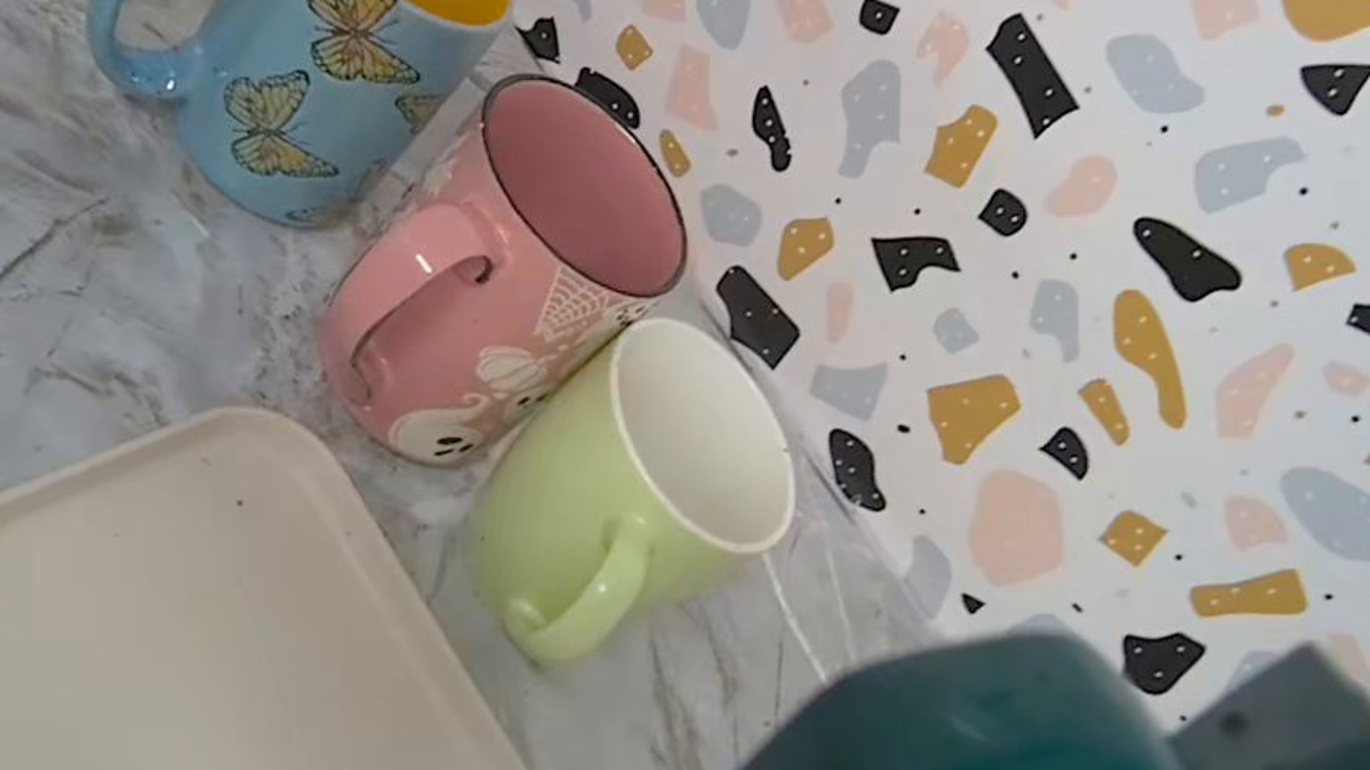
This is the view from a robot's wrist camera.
A hand sweeping in sideways from the right side of the frame would come level with which one first, the green mug near column 632, row 489 or the blue butterfly mug near column 299, row 26?
the green mug
Project the centers of the blue butterfly mug near column 299, row 26 and the green mug near column 632, row 489 onto the image's horizontal axis. Which end of the resulting interval, left or right, comes from the blue butterfly mug near column 299, row 26?
left
